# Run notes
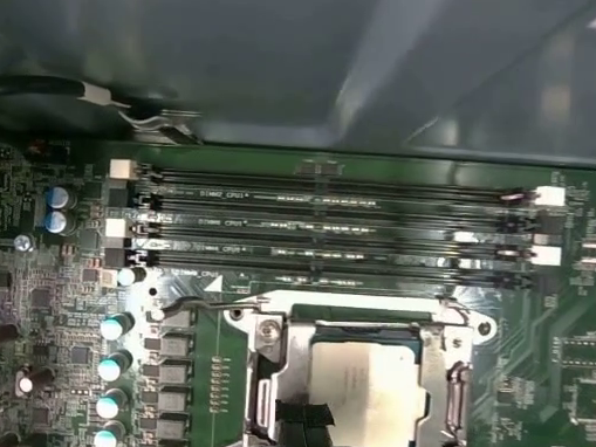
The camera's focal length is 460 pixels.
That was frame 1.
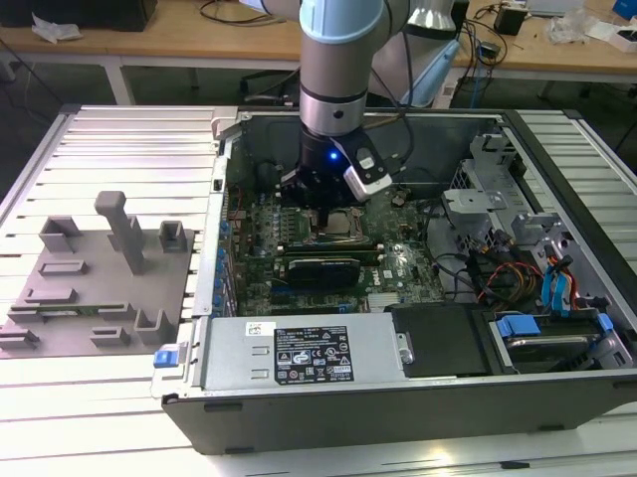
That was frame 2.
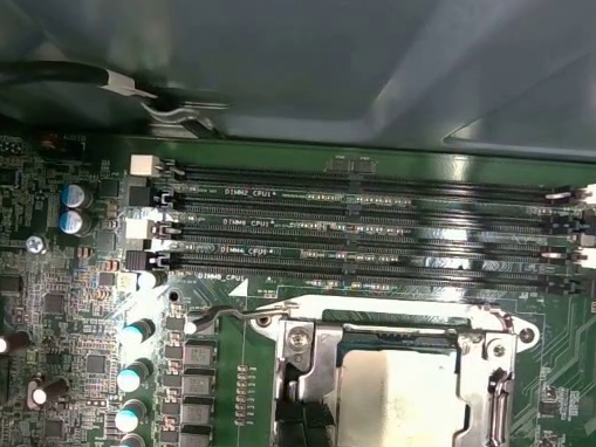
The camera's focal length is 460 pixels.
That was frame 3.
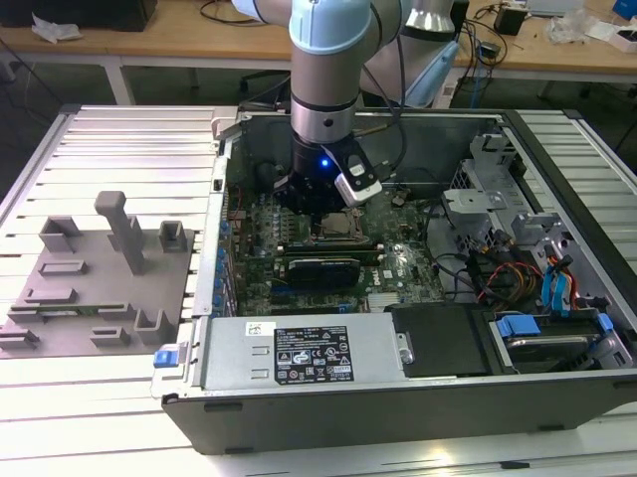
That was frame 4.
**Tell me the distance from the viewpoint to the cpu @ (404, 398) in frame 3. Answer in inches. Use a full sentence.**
The camera sees the cpu @ (404, 398) in frame 3 at a depth of 6.2 inches.

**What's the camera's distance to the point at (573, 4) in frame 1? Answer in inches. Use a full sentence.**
The scene depth at the point at (573, 4) in frame 1 is 2.8 inches.

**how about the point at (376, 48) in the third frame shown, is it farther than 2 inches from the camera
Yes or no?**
Yes

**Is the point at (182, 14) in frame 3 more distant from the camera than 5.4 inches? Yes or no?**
No

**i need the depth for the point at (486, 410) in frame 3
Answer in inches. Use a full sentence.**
Measured from the camera, the point at (486, 410) in frame 3 is 6.4 inches away.

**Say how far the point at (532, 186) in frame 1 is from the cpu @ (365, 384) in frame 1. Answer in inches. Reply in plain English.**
Straight-line distance, the point at (532, 186) in frame 1 to the cpu @ (365, 384) in frame 1: 3.9 inches.

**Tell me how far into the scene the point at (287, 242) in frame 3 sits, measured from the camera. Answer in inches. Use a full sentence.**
The point at (287, 242) in frame 3 has a depth from the camera of 6.5 inches.

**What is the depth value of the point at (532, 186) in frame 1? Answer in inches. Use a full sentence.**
The scene depth at the point at (532, 186) in frame 1 is 7.2 inches.

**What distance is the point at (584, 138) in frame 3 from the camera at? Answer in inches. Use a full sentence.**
From the lens, the point at (584, 138) in frame 3 is about 5.9 inches away.

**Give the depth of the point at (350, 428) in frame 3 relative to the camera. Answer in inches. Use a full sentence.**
The point at (350, 428) in frame 3 appears at a camera distance of 6.2 inches.

